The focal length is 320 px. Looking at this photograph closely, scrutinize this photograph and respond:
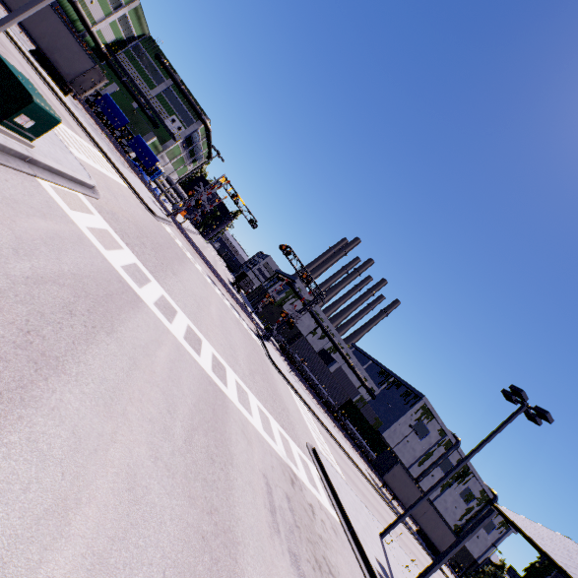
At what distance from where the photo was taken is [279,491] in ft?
27.1

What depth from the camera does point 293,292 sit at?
2388 inches

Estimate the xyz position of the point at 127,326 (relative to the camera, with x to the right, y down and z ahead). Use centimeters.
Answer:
(-352, 81, 683)

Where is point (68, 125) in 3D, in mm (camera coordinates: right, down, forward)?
(-12806, -9487, 17885)

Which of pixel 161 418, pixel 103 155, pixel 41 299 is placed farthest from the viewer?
pixel 103 155

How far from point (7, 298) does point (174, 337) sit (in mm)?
5221

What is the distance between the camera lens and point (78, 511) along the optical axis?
307cm

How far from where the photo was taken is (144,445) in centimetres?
463

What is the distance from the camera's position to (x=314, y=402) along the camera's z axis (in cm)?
4103

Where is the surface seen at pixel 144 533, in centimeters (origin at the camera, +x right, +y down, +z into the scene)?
(-163, 274, 359)

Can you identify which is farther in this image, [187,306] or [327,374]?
[327,374]

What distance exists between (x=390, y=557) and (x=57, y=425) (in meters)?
16.2

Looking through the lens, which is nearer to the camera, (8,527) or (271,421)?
(8,527)

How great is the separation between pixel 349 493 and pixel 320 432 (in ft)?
30.6

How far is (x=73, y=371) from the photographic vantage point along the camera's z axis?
14.2ft

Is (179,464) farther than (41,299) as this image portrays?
Yes

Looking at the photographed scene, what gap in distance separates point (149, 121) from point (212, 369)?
191 ft

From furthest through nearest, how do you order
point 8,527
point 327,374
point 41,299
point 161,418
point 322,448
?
1. point 327,374
2. point 322,448
3. point 161,418
4. point 41,299
5. point 8,527

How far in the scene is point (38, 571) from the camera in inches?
97.1

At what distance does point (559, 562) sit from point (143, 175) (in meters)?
48.3

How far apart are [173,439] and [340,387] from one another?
4432 cm

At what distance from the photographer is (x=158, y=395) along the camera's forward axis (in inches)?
236

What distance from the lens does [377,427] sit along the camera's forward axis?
61.0 m
